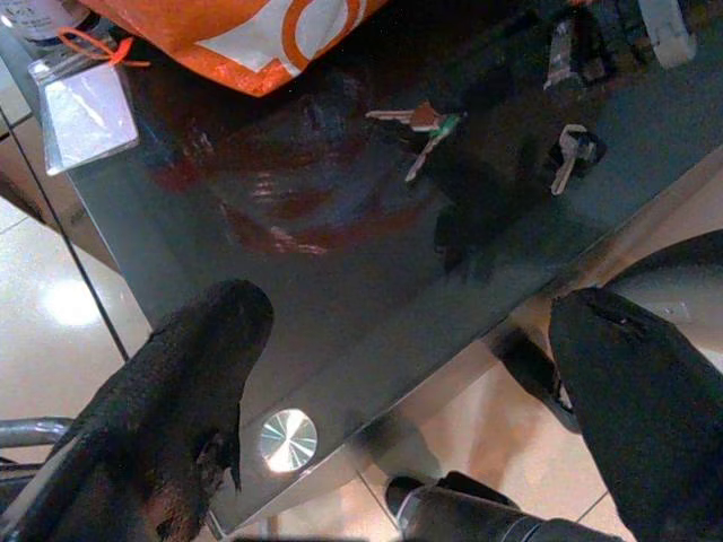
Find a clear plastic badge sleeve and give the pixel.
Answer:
(87, 108)

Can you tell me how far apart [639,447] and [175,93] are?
350mm

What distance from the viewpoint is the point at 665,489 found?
6.7 cm

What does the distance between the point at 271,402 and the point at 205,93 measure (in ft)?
0.726

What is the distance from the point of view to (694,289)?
0.332 m

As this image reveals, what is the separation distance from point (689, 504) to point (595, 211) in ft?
0.778

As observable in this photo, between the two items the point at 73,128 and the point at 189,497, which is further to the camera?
the point at 73,128

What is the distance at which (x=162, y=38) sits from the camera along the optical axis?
0.270m

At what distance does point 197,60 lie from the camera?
0.926ft

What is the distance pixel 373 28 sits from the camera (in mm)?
332

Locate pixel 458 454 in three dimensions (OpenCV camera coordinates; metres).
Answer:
(0.152, 0.297, 0.746)

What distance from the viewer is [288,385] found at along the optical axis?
0.849 ft

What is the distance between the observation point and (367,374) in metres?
0.258

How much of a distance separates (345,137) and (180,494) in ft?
0.878

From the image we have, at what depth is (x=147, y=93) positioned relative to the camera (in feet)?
1.089

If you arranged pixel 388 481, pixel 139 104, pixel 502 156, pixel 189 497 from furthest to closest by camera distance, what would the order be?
pixel 388 481 → pixel 139 104 → pixel 502 156 → pixel 189 497

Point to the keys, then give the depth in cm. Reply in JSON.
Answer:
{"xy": [419, 117], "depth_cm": 30.2}

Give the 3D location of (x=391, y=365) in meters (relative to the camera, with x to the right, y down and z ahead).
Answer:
(0.015, 0.053, 0.259)

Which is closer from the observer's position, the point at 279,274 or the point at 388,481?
the point at 279,274
